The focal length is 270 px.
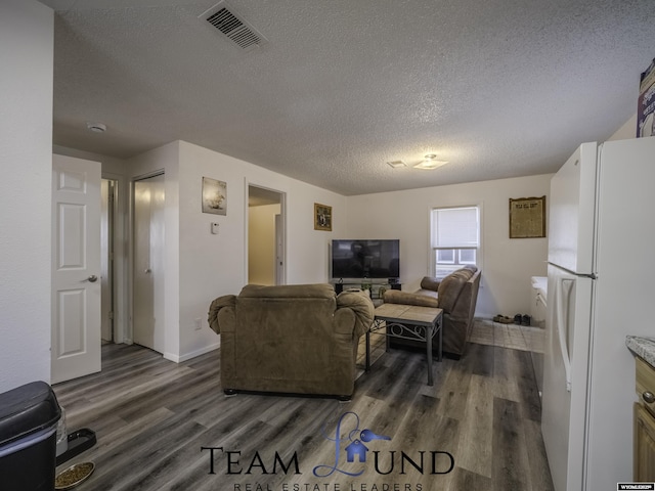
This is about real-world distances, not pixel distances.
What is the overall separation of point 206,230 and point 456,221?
420 centimetres

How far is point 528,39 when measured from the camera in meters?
1.44

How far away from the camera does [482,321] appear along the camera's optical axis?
446 centimetres

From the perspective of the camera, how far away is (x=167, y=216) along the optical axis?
9.73ft

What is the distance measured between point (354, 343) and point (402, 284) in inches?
138

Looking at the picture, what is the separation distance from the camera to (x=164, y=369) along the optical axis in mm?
2709

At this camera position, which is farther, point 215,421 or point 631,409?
point 215,421

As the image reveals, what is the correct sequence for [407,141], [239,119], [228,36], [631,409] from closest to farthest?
1. [631,409]
2. [228,36]
3. [239,119]
4. [407,141]

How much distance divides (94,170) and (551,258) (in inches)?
153

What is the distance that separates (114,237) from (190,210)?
142cm

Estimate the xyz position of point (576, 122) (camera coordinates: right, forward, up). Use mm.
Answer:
(2227, 2412, 1102)

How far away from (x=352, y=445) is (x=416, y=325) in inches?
51.5

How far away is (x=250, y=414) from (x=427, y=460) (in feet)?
3.97

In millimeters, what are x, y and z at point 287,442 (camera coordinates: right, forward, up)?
(-252, 1683, -1228)

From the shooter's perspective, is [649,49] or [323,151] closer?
[649,49]

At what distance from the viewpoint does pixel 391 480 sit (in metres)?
1.41

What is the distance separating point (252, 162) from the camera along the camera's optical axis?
361cm

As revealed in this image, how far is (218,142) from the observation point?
2924 mm

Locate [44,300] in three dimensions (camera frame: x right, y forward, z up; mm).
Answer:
(-1227, 1170, -237)

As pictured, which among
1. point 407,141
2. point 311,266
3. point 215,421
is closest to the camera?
point 215,421

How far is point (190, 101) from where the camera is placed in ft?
6.82

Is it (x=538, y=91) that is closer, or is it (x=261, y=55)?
(x=261, y=55)

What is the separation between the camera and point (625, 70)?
5.46 ft
